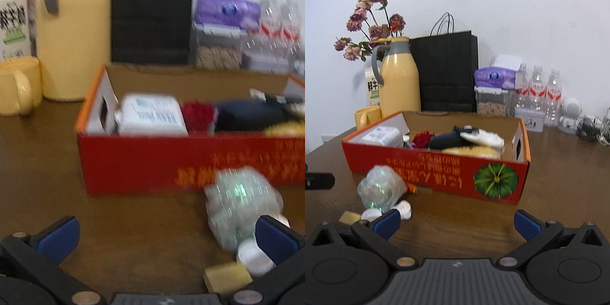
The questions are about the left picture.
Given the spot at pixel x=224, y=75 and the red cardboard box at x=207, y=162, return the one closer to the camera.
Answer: red cardboard box at x=207, y=162
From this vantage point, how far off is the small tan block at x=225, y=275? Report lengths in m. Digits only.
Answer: 0.18
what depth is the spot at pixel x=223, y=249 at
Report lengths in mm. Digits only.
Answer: 212
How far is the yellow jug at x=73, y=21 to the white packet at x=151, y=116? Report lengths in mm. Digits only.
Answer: 260
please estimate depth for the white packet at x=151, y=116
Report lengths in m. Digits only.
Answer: 0.26
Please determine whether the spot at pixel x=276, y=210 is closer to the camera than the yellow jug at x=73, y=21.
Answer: Yes
